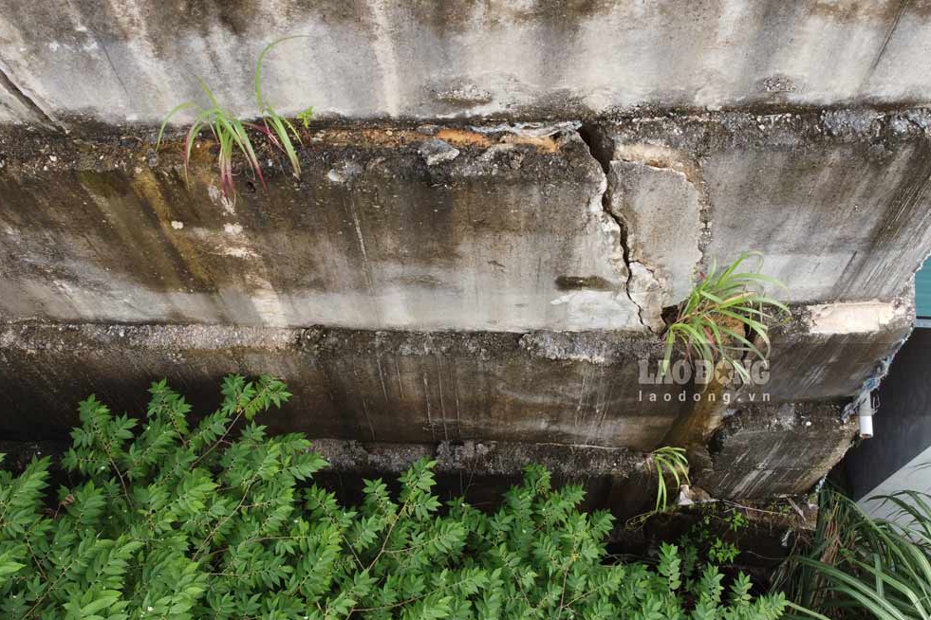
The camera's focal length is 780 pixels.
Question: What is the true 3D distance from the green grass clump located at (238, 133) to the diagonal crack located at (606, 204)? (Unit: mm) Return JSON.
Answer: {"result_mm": 1563}

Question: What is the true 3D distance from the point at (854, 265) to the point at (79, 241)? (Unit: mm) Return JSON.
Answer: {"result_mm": 3608}

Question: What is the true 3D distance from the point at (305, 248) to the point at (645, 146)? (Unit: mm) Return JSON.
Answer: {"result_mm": 1556}

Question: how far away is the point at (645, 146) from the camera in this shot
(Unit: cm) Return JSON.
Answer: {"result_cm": 318.5}

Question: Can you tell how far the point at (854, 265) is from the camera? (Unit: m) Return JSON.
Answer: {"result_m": 3.648}

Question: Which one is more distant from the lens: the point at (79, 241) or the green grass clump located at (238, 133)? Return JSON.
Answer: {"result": "point at (79, 241)"}

